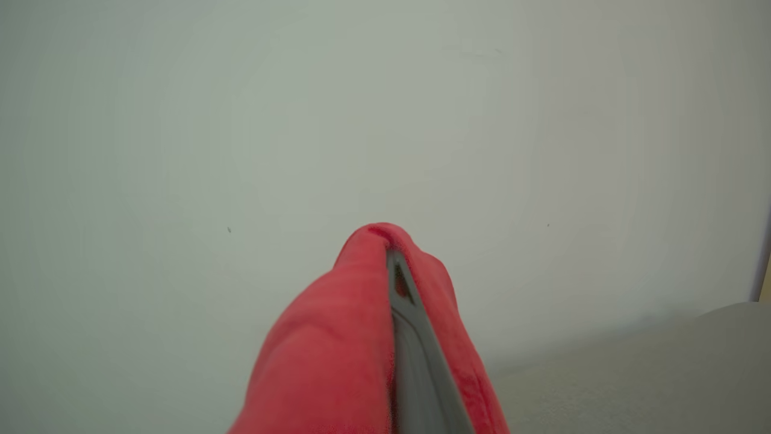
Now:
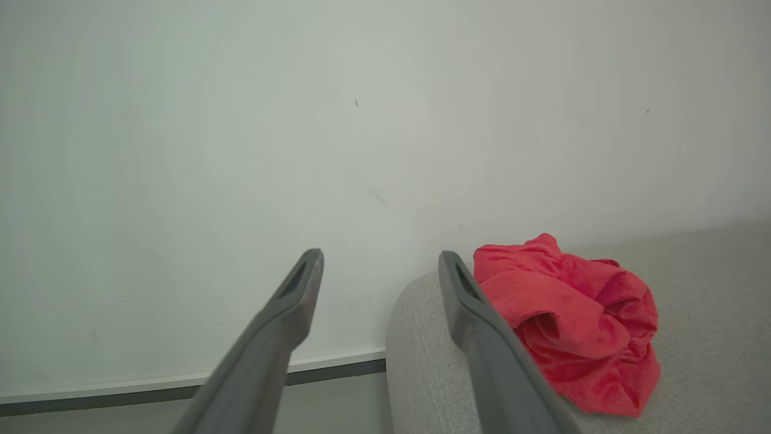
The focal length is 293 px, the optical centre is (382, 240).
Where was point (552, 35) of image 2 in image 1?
[469, 152]
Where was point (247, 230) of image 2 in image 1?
[115, 374]
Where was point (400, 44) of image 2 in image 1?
[303, 163]
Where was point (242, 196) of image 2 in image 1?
[108, 334]
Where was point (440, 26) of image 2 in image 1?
[347, 145]
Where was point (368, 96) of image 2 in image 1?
[268, 217]
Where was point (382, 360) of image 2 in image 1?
out of view
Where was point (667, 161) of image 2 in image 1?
[600, 266]
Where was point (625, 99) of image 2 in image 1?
[550, 210]
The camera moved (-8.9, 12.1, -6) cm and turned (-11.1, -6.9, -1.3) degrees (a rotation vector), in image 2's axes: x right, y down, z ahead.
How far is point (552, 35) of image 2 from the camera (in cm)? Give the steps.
In image 1: (469, 152)
Lens distortion: too large to triangulate
Estimated depth ~ 47.7 cm
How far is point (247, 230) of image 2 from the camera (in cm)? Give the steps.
In image 1: (115, 374)
Lens distortion: too large to triangulate
Estimated depth ~ 55.2 cm
